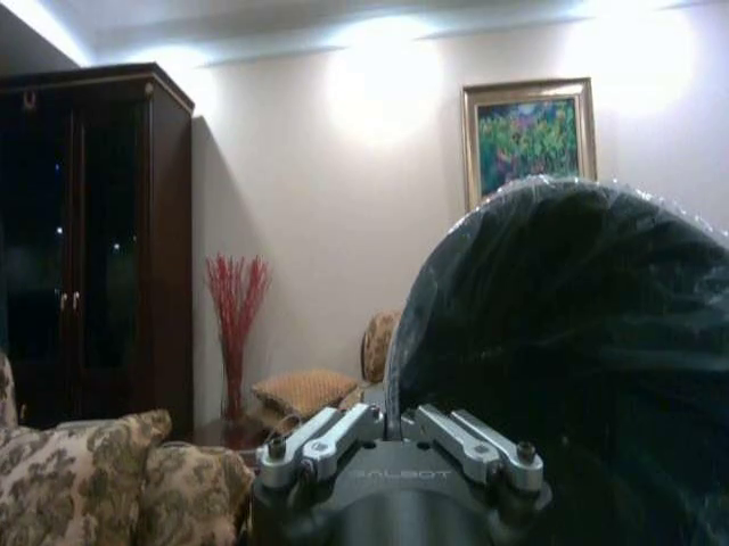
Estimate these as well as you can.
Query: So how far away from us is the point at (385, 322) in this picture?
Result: Roughly 204 cm.
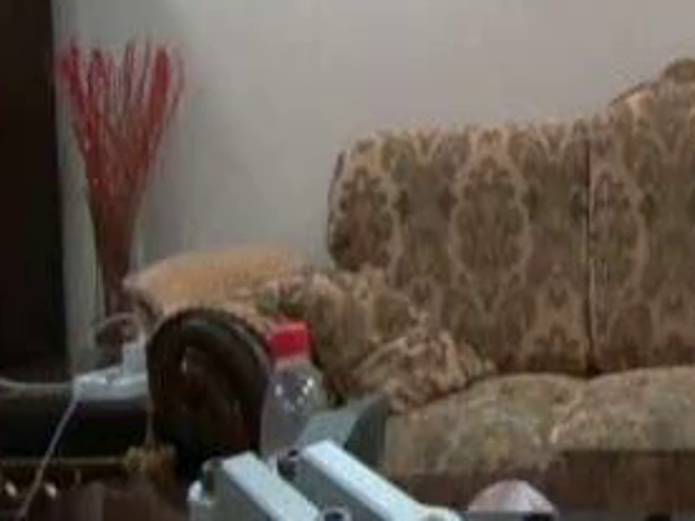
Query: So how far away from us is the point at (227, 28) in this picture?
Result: Roughly 289 cm.
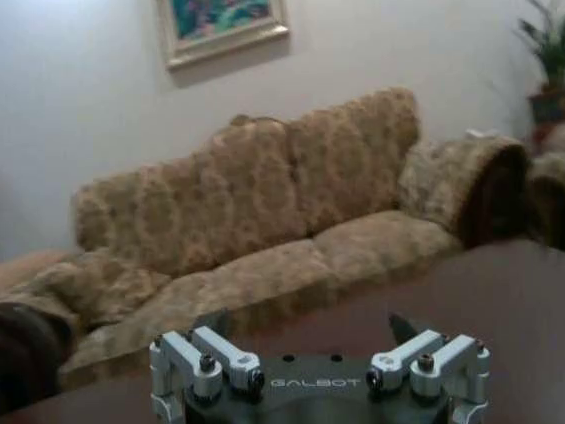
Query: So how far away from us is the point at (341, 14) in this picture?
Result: Roughly 212 cm.
